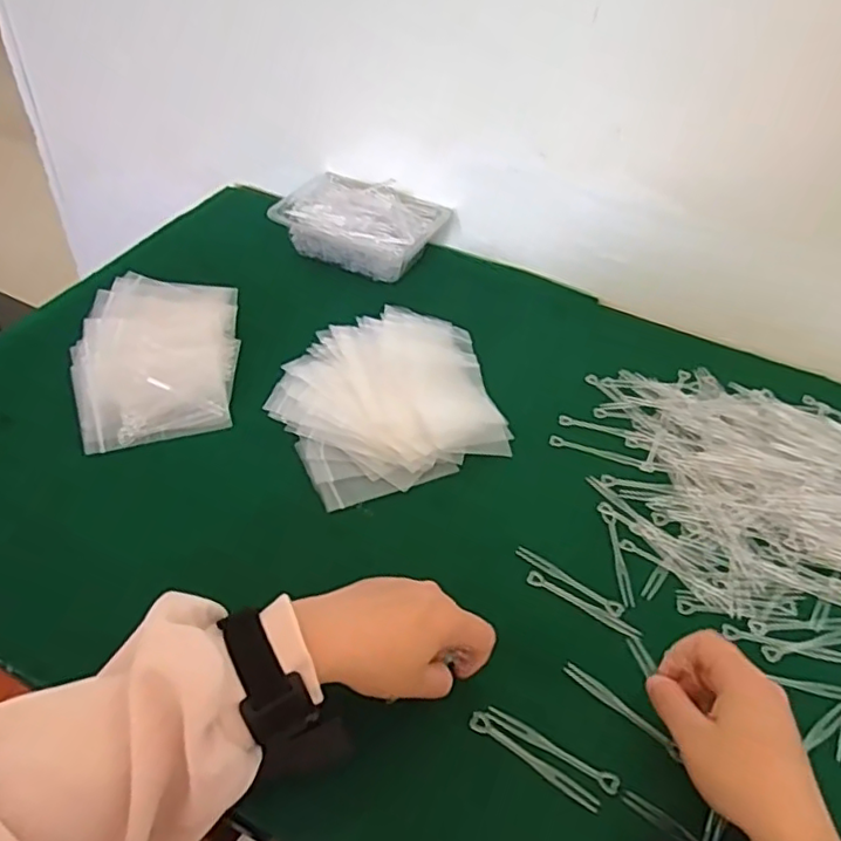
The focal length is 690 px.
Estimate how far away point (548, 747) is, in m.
0.43
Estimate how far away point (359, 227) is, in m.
0.77
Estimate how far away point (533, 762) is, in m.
0.43
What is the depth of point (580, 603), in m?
0.51
